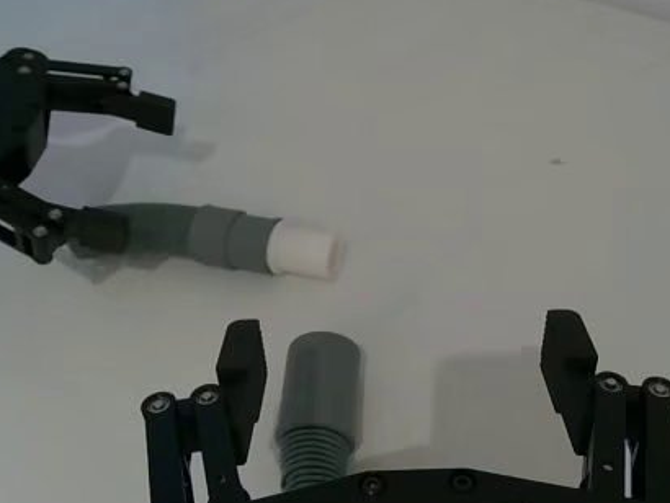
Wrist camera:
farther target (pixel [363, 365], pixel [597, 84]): Pixel [597, 84].
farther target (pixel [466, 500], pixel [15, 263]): Pixel [15, 263].
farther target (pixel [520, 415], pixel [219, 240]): Pixel [219, 240].
